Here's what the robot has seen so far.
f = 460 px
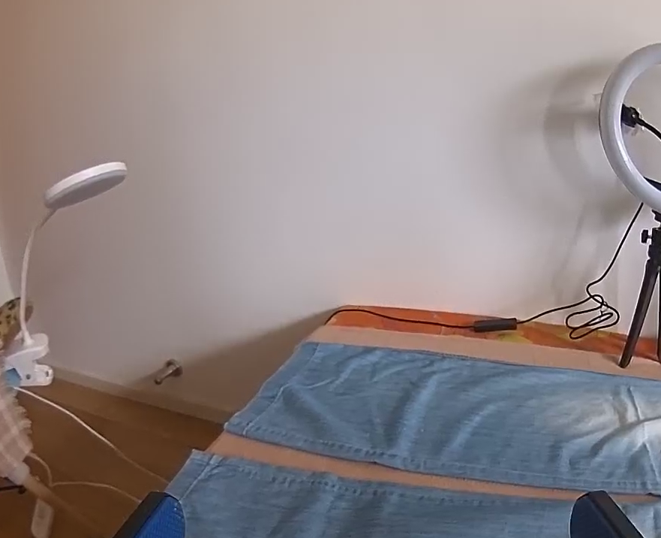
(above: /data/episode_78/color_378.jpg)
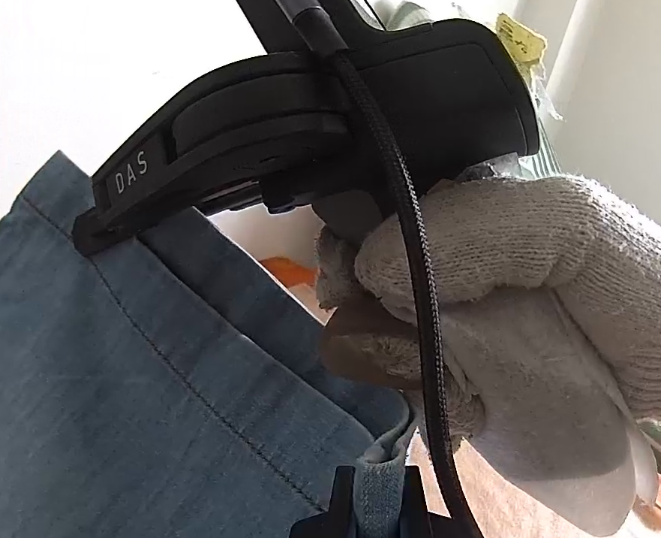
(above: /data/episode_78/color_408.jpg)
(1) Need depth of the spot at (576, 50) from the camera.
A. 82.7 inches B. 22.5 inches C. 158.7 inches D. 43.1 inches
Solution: D
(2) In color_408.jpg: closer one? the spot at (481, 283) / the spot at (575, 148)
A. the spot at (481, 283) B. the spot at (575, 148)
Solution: A
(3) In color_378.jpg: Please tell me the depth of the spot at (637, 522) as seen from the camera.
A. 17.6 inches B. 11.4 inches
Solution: B
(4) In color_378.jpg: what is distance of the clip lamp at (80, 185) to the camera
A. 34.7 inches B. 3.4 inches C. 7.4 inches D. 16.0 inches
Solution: D
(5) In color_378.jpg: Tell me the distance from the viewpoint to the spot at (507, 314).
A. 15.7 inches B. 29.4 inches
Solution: B
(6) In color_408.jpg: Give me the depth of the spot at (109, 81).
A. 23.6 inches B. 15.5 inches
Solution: B
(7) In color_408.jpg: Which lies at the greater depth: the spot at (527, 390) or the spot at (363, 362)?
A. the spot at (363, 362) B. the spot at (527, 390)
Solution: A
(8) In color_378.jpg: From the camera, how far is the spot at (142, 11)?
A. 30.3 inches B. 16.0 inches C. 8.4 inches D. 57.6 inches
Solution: A
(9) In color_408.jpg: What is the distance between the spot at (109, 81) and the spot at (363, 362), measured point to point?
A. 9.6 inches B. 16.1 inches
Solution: B
